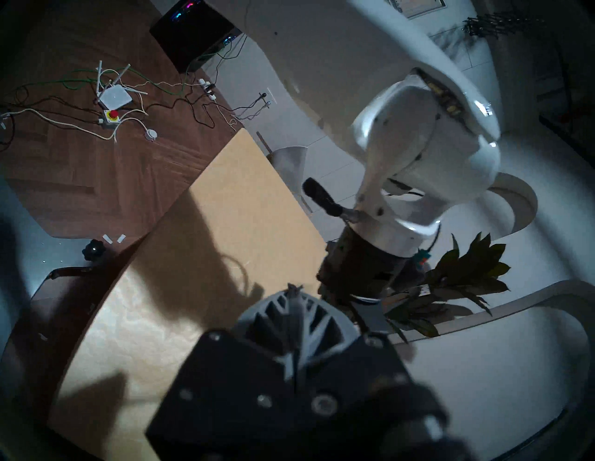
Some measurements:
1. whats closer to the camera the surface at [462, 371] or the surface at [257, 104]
The nearer one is the surface at [462, 371].
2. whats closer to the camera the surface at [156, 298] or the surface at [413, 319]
The nearer one is the surface at [156, 298].
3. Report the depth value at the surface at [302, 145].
Estimated at 2.37 m.
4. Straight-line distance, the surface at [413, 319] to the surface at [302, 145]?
Somewhere around 1.90 m.
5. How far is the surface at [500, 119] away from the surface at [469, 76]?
Roughly 0.61 m.
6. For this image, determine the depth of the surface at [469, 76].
Looks like 1.73 m.
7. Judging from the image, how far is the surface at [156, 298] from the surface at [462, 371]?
roughly 1.74 m
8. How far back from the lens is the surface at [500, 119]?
1.92 m from the camera.
